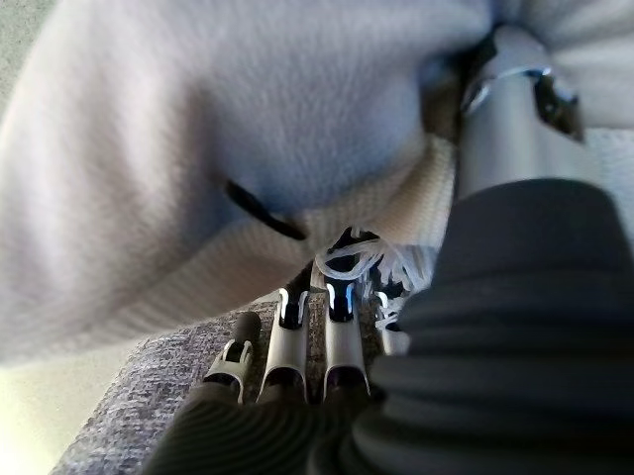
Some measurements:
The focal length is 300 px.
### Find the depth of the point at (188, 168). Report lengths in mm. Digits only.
64

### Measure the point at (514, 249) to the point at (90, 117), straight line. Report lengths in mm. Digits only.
81

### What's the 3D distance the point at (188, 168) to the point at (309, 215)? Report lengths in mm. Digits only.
30

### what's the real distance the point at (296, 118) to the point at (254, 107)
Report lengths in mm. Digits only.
9

